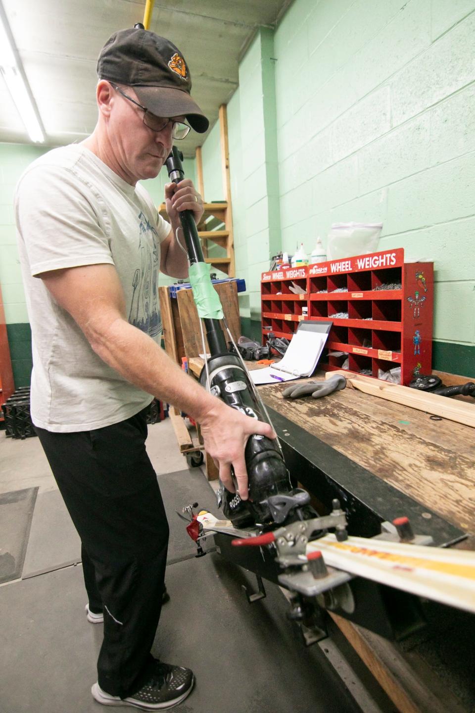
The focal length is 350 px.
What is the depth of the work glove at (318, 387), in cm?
131.2
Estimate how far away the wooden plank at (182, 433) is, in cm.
250.0
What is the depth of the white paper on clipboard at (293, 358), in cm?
164.7
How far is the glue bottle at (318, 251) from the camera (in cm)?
177.2
